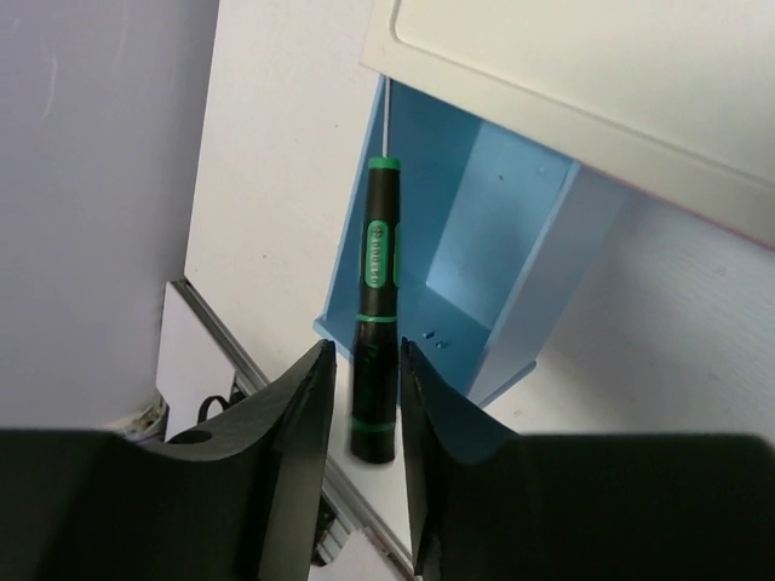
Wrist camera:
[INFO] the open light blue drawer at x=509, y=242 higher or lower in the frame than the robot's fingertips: Higher.
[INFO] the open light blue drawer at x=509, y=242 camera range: 21.0 cm.
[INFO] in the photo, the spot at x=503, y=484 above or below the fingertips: Below.
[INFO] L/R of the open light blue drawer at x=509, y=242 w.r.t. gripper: Right.
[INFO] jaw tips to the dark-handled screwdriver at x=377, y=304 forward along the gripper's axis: 1.0 cm.
